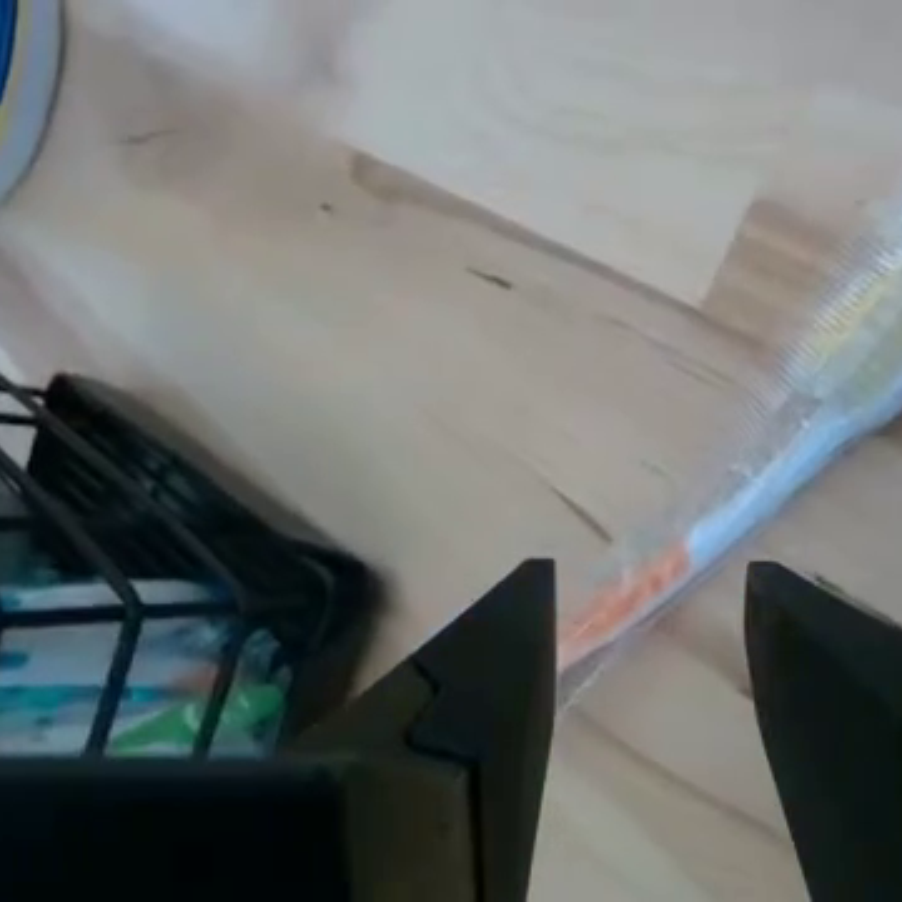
[request] how much to move the arm left or right and up or down so it lines up with the loose wrapped toothbrush at (875,352)
Use centimetres. Round it.
[reply] 4 cm to the right / 3 cm up
[request] Is the gripper to the left of the caddy at (144,532) in the image?
[reply] No
[request] how far ahead of the gripper tips is the loose wrapped toothbrush at (875,352) along its axis
Use centimetres. Round it.
[reply] 3 cm
[request] By how much should the gripper move forward to bring its tips level with the caddy at (144,532)? Use centimetres. Round it.
[reply] 7 cm
